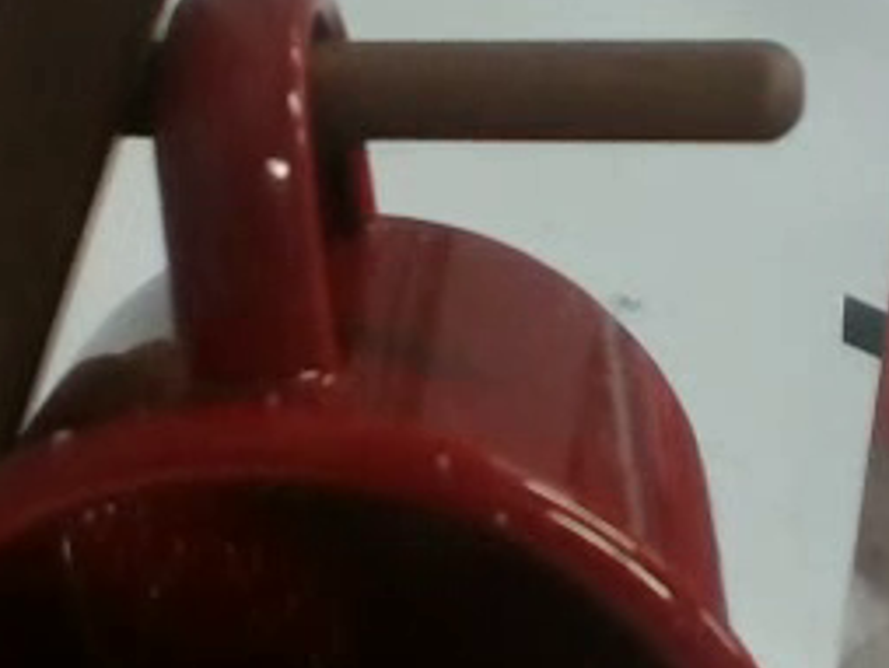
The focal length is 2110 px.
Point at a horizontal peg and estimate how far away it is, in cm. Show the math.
Pixel: (575, 92)
Endpoints: (316, 94), (803, 94)
Apparent size = 803 − 316 = 487 px
Physical size ≈ 4.4 cm
Depth = focal length × physical size ÷ apparent size = 2110 × 4.4 ÷ 487 = 19.1 cm
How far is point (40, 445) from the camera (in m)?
0.18
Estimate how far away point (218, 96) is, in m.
0.19
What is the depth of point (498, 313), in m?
0.22
